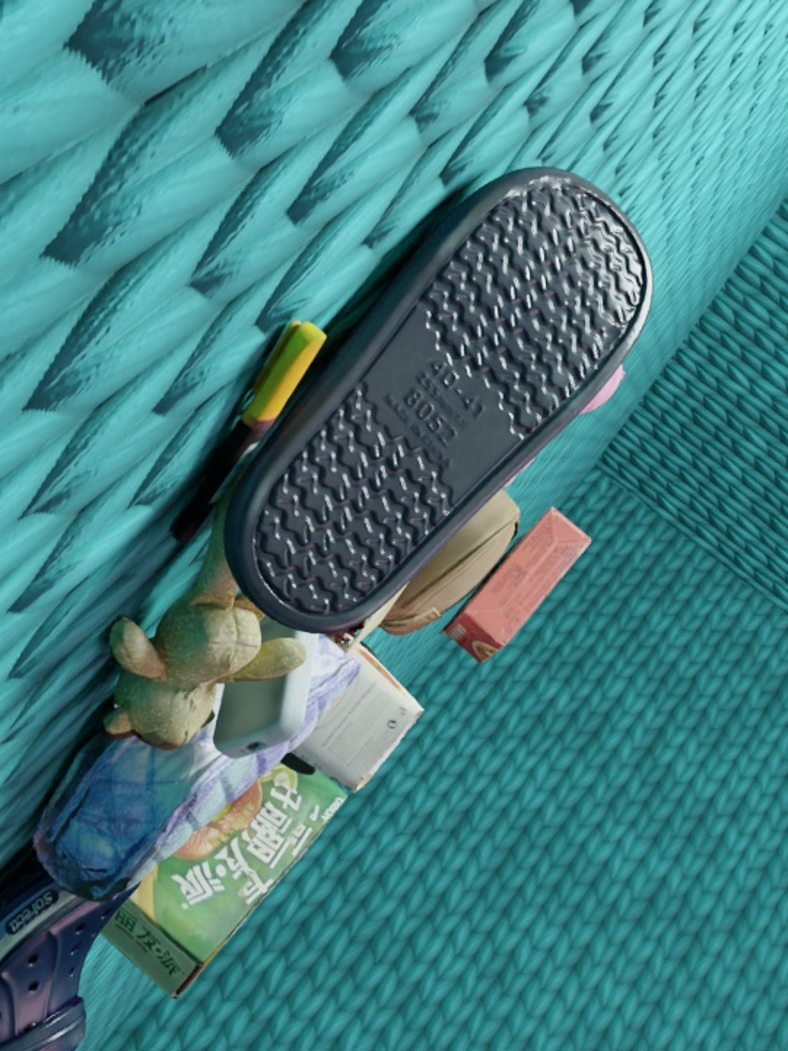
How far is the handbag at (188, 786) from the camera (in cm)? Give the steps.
Edges: (48, 874), (324, 637)
Physical span ≈ 21.4 cm
Span in pixels = sqrt((324 - 48)^2 + (874 - 637)^2) = 364 px
Focal length ≈ 1340 px
Depth = focal length * physical span / span in pixels = 1340 * 21.4 / 364 = 78.8 cm
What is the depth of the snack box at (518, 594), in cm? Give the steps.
Edges: (572, 521), (465, 650)
Physical span ≈ 13.6 cm
Span in pixels = sqrt((572 - 465)^2 + (650 - 521)^2) = 168 px
Depth = focal length * physical span / span in pixels = 1340 * 13.6 / 168 = 108.5 cm
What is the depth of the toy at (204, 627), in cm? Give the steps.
Edges: (224, 504), (110, 736)
Physical span ≈ 12.4 cm
Span in pixels = sqrt((224 - 110)^2 + (736 - 504)^2) = 258 px
Depth = focal length * physical span / span in pixels = 1340 * 12.4 / 258 = 64.4 cm
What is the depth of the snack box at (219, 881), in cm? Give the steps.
Edges: (318, 772), (145, 973)
Physical span ≈ 22.2 cm
Span in pixels = sqrt((318 - 145)^2 + (973 - 772)^2) = 265 px
Depth = focal length * physical span / span in pixels = 1340 * 22.2 / 265 = 112.3 cm
